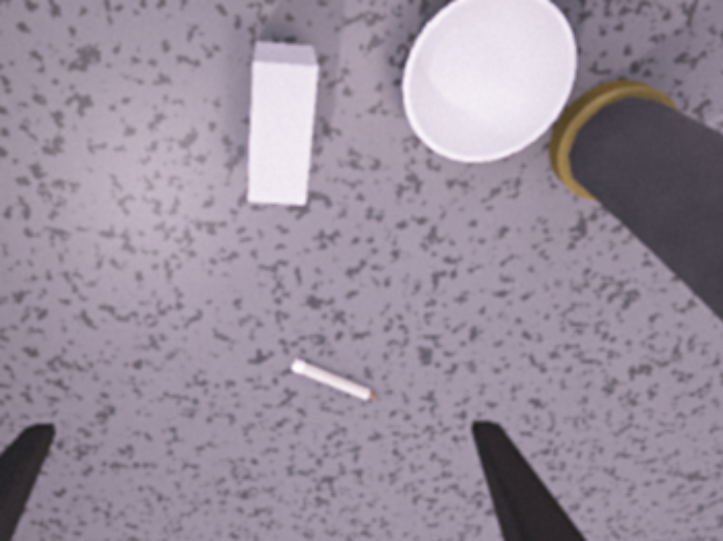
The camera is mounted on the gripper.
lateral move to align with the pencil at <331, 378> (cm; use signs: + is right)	3.8
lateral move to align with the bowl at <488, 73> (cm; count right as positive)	14.3
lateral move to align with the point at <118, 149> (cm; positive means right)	-12.8
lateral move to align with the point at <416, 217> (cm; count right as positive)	10.4
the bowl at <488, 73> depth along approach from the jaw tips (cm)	31.4
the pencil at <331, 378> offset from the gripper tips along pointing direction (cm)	31.5
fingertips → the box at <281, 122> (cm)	24.9
